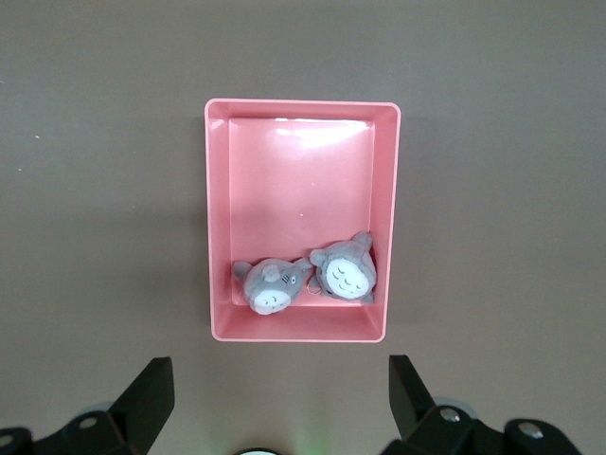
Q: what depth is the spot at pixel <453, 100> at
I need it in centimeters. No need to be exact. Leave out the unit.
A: 54
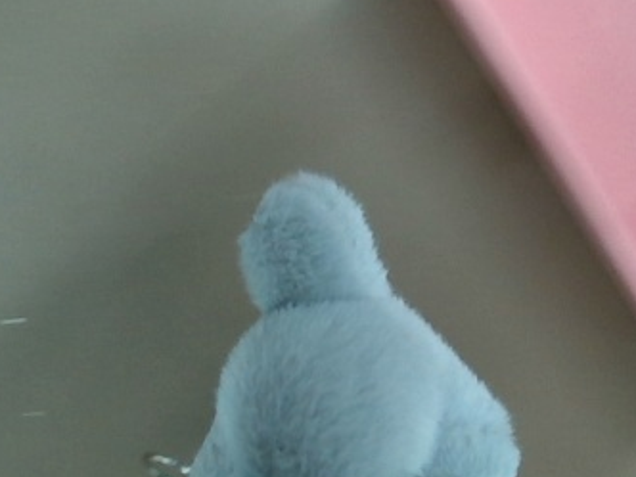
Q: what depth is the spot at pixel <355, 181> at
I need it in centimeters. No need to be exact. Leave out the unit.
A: 39
